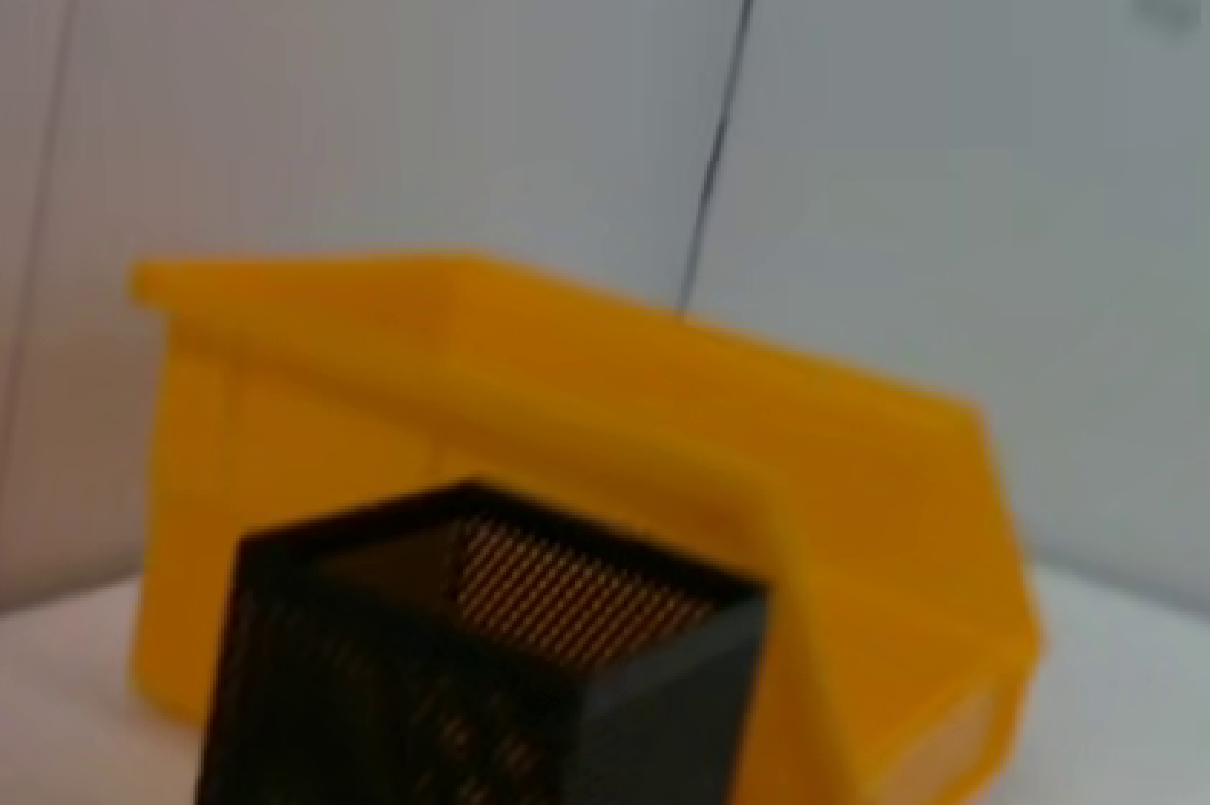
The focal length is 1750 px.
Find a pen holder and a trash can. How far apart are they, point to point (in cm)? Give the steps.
Pen holder: pixel (452, 763), depth ~ 27.4 cm
Trash can: pixel (757, 475), depth ~ 36.5 cm
Gap across the image ~ 5.8 cm
Depth gap = 36.5 - 27.4 = 9.1 cm
Straight-line distance = sqrt(gap across the image**2 + depth gap**2) = sqrt(5.8**2 + 9.1**2) = 10.8 cm
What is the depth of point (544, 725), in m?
0.267
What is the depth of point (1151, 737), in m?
0.603
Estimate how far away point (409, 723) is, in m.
0.278
